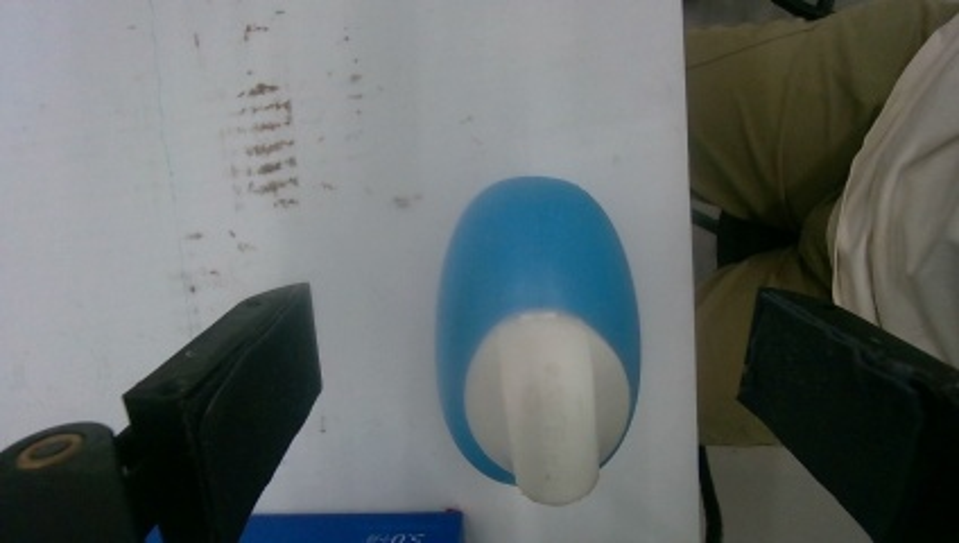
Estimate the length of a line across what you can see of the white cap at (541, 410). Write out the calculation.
Physical span ≈ 3.1 cm
Endpoints: (493, 458), (607, 345)
Span in pixels = sqrt((607 - 493)^2 + (458 - 345)^2) = 161 px
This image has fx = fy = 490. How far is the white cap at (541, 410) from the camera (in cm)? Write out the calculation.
Distance from the camera = focal length * physical span / span in pixels = 490 * 3.1 / 161 = 9.4 cm
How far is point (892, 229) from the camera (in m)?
0.35
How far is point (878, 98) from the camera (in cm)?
36.1
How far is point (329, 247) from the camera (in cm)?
28.7
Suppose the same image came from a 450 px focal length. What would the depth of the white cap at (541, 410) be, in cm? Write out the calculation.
Distance from the camera = focal length * physical span / span in pixels = 450 * 3.1 / 161 = 8.7 cm
